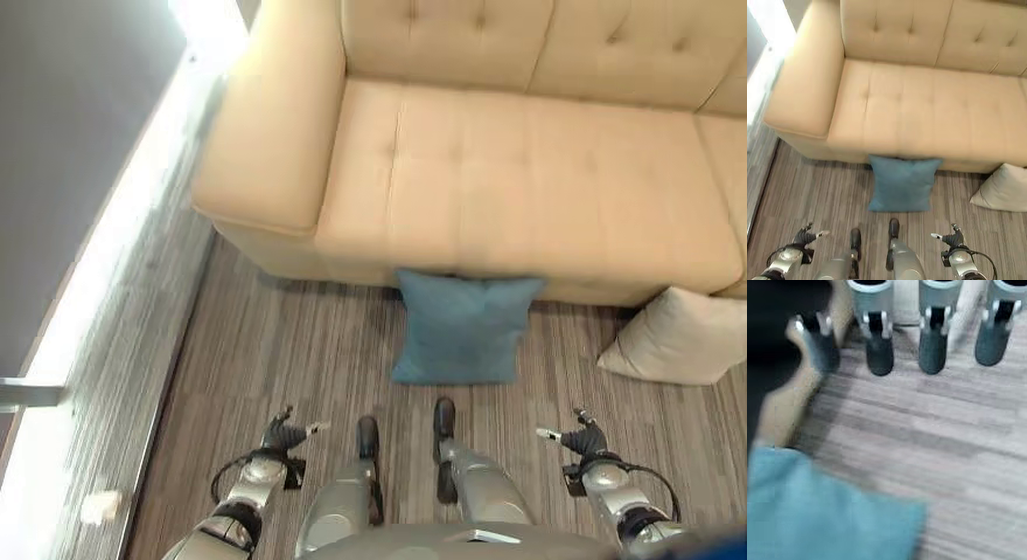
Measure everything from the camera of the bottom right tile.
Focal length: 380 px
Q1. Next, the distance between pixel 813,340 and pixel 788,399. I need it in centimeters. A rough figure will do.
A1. 60

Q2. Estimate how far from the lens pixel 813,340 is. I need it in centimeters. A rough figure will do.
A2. 15

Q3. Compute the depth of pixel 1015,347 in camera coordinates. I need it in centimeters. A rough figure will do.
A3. 75

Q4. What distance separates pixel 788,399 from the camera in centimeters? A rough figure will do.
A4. 73

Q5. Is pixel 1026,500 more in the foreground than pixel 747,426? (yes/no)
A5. no

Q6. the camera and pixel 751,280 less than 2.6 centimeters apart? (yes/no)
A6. no

